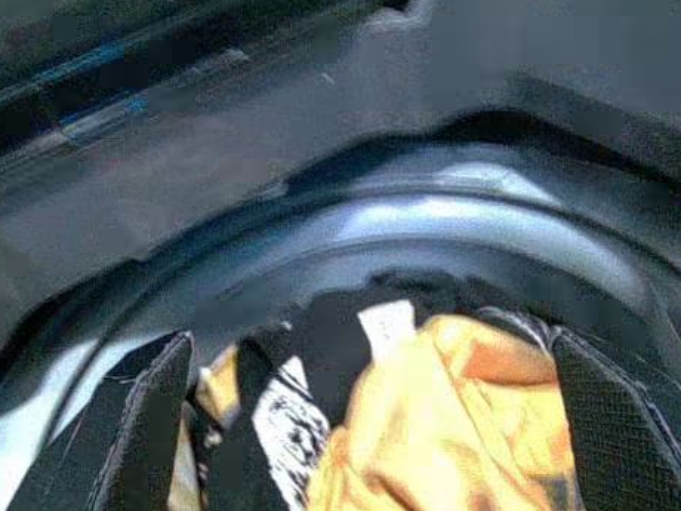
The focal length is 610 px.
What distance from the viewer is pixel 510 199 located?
0.405 m

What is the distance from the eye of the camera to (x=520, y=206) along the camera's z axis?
40.3 cm

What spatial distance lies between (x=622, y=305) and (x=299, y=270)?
0.199 m

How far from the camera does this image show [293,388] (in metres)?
0.307

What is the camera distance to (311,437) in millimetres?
287

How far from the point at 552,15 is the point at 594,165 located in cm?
10.8

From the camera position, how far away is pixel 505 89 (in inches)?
14.17

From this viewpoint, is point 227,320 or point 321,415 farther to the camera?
point 227,320

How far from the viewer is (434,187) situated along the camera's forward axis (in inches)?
16.00

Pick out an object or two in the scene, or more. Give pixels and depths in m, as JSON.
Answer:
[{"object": "tan garment", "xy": [453, 471], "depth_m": 0.219}]

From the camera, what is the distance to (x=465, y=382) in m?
0.258

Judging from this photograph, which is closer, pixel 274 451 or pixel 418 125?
pixel 274 451

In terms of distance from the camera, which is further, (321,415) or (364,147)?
(364,147)

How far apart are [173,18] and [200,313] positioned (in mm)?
180

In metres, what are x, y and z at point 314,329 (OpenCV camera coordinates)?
(-0.015, 0.042, 0.341)

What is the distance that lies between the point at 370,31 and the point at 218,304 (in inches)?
7.49

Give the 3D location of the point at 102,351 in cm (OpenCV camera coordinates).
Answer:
(-14.1, 5.7, 34.7)

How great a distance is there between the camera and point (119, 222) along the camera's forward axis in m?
0.317
